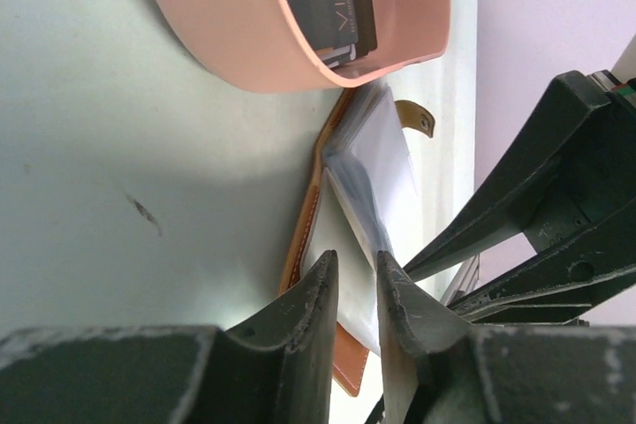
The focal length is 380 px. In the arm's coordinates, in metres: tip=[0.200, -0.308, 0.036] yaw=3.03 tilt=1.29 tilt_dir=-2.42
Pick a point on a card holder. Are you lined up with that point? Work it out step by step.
Card holder: pixel (346, 342)
Where the gripper would land if it went straight down: (297, 253)
Error right in the picture: about 0.032 m
Error up in the picture: about -0.051 m
Picture right, in the arm's axes = (cos(yaw), sin(yaw)) = (cos(3.03), sin(3.03)) = (-0.994, 0.111)
Picture up, in the arm's axes = (-sin(yaw), cos(yaw)) = (-0.111, -0.994)
Move = error right * picture right + error up * picture up = 0.032 * (-0.994, 0.111) + (-0.051) * (-0.111, -0.994) = (-0.026, 0.054) m
New position = tip + move = (0.200, -0.308) + (-0.026, 0.054) = (0.174, -0.254) m
Distance to move = sqrt((-0.026)^2 + 0.054^2) = 0.060 m
Lined up (within 0.02 m)? 0.060 >= 0.02, so no
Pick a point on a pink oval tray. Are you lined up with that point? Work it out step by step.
Pink oval tray: pixel (240, 34)
Where the gripper would land if it went straight down: (297, 253)
Error right in the picture: about -0.057 m
Error up in the picture: about 0.067 m
Picture right, in the arm's axes = (cos(yaw), sin(yaw)) = (cos(3.03), sin(3.03)) = (-0.994, 0.111)
Picture up, in the arm's axes = (-sin(yaw), cos(yaw)) = (-0.111, -0.994)
Move = error right * picture right + error up * picture up = -0.057 * (-0.994, 0.111) + 0.067 * (-0.111, -0.994) = (0.049, -0.073) m
New position = tip + move = (0.200, -0.308) + (0.049, -0.073) = (0.249, -0.381) m
Distance to move = sqrt(0.049^2 + (-0.073)^2) = 0.088 m
Lined up (within 0.02 m)? 0.088 >= 0.02, so no
